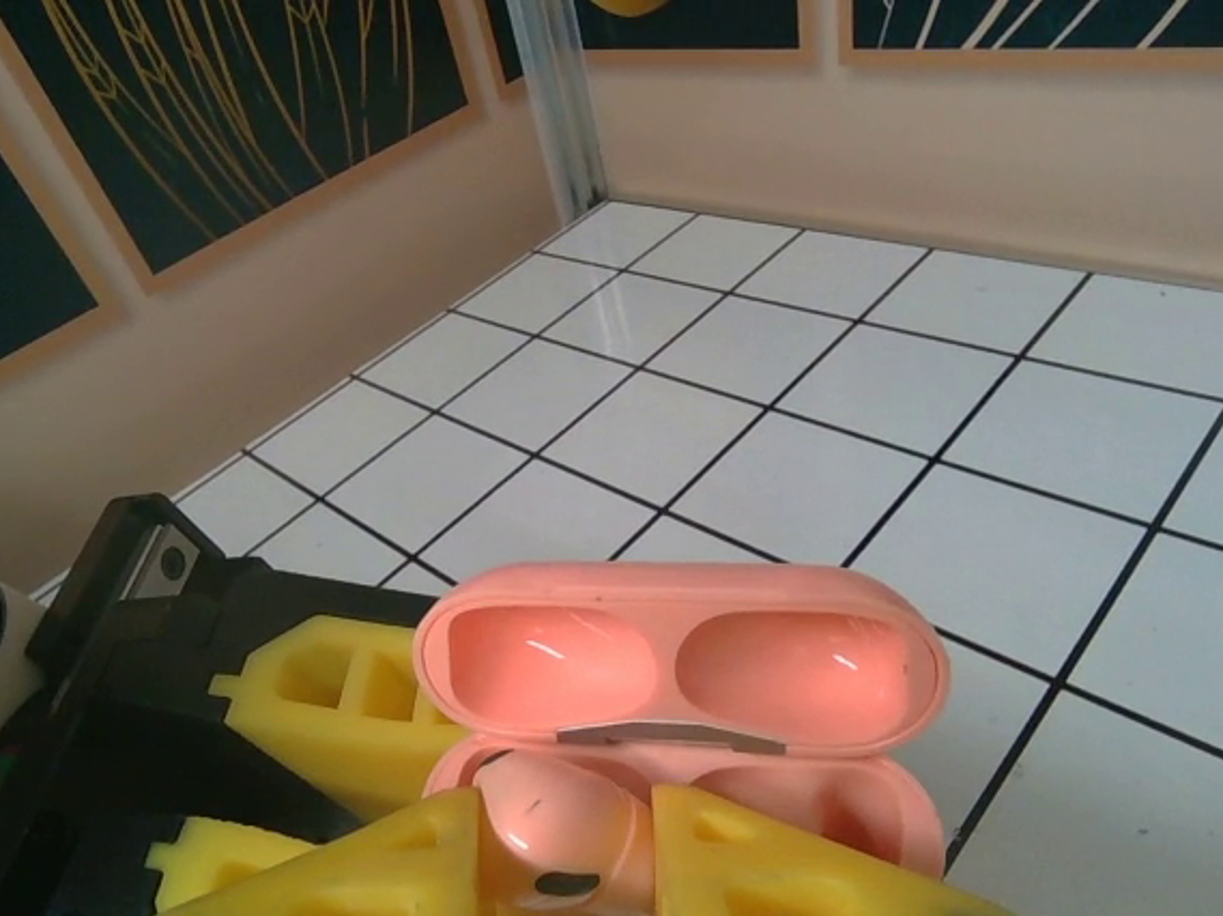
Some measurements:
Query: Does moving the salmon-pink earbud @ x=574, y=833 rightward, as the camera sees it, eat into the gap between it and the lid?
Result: yes
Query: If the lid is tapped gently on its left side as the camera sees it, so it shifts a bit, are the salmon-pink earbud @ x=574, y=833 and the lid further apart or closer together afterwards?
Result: further apart
